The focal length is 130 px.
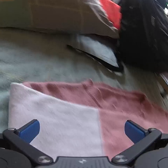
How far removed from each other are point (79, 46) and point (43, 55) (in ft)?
0.447

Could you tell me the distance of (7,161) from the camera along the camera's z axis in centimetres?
5.0

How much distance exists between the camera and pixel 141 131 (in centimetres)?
9.9

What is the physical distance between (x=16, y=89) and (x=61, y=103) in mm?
78

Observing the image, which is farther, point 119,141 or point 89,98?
point 89,98

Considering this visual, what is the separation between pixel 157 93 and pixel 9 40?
1.813ft

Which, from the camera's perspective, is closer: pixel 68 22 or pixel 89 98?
pixel 89 98

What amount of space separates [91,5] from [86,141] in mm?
398

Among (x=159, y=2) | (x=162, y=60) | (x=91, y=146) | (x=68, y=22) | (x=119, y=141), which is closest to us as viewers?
(x=91, y=146)

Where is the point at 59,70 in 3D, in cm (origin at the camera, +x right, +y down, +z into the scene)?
(-5.3, -3.1, 28.5)

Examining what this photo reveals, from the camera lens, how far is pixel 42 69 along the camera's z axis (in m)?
0.260

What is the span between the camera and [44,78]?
24.5cm

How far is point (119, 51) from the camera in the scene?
489 mm

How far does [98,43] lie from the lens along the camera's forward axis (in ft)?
1.608

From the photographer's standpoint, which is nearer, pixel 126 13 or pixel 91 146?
pixel 91 146

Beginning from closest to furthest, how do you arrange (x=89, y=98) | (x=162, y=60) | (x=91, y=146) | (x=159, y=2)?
(x=91, y=146) → (x=89, y=98) → (x=162, y=60) → (x=159, y=2)

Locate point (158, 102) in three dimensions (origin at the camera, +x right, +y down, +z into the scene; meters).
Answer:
(0.285, 0.068, 0.434)

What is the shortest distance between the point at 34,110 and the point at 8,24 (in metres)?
0.265

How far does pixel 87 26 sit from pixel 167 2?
5.276 ft

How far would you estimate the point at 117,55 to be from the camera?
1.599ft

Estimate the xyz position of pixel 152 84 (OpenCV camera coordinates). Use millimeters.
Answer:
(299, -2, 515)

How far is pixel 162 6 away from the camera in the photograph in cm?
128.4

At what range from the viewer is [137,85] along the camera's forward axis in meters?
0.428
